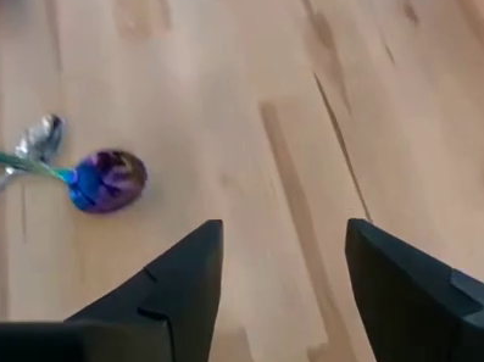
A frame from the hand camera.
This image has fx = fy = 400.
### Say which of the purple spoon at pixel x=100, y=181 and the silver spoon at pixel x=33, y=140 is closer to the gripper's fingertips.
purple spoon

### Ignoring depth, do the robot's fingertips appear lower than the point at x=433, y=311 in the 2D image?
no

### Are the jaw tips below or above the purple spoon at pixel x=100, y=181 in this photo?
below

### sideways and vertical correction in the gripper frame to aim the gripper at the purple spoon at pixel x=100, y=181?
left 10.9 cm, then down 3.4 cm

